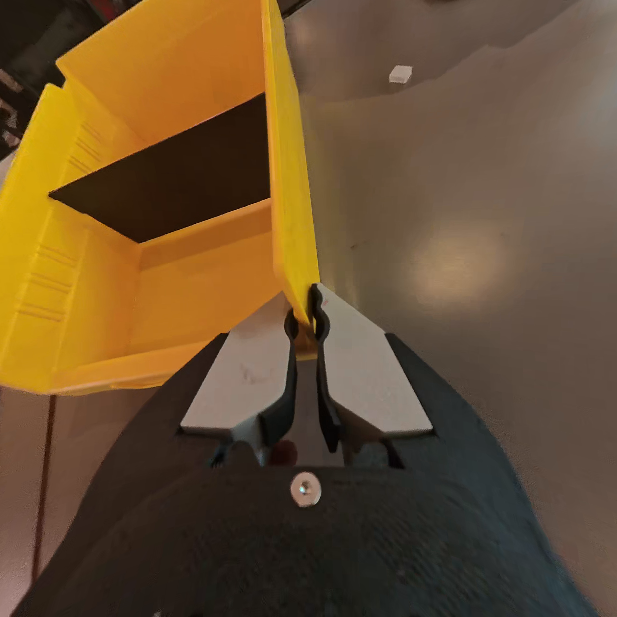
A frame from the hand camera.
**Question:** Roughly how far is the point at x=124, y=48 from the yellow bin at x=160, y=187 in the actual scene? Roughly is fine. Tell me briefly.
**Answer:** Just about 14 cm.

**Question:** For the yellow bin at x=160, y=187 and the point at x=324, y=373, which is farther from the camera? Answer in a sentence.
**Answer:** I'd go with the yellow bin at x=160, y=187.

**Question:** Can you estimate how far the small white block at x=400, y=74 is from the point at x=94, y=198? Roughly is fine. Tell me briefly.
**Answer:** About 28 cm, straight-line.

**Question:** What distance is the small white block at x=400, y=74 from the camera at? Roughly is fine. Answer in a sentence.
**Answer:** It's about 23 cm away.

